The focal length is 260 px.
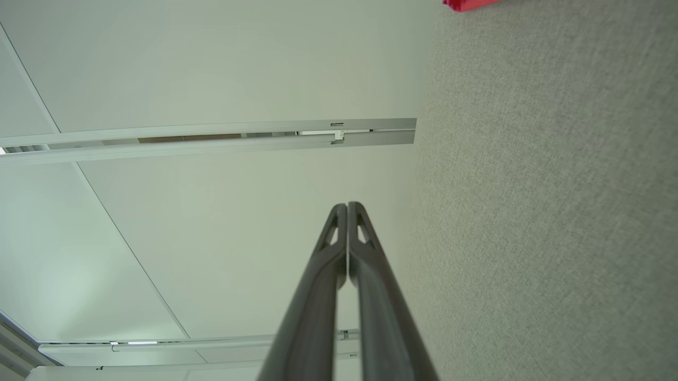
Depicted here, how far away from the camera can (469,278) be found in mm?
248

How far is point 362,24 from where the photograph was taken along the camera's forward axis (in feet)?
1.964

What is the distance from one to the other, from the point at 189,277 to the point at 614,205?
1.205 meters

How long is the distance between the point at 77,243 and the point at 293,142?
883 mm

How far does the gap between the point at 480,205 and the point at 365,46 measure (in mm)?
537

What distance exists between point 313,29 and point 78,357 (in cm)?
198.0

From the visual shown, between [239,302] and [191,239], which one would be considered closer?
[191,239]

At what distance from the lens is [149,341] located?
48.66 inches

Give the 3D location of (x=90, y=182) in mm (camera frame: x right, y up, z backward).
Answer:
(-772, 18, -775)

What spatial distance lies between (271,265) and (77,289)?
82.9 cm

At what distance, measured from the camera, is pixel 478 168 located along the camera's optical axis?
0.226 metres

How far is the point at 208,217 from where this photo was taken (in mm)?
867

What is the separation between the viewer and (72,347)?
124.1 cm

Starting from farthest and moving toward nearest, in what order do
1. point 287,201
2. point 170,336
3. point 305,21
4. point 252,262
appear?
point 170,336 > point 252,262 > point 287,201 > point 305,21

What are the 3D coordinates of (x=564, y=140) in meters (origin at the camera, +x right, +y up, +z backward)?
(0.126, 0.027, -0.142)

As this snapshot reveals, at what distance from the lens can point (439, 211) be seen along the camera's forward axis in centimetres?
30.8

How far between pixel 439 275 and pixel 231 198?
0.706m

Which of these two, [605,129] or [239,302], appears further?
[239,302]

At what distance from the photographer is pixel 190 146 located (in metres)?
0.748

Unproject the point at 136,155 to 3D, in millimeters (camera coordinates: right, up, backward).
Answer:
(-599, 99, -749)

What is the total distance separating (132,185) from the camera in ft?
2.598

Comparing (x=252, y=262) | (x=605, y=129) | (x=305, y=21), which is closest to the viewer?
(x=605, y=129)

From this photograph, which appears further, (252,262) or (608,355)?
(252,262)
